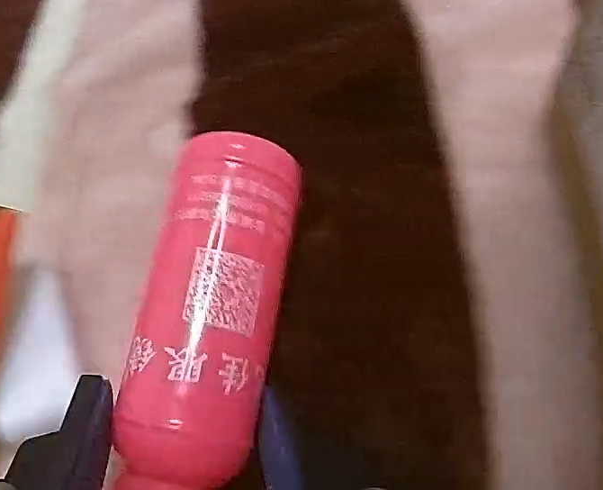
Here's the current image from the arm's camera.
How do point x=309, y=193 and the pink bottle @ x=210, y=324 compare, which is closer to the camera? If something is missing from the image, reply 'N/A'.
The pink bottle @ x=210, y=324.

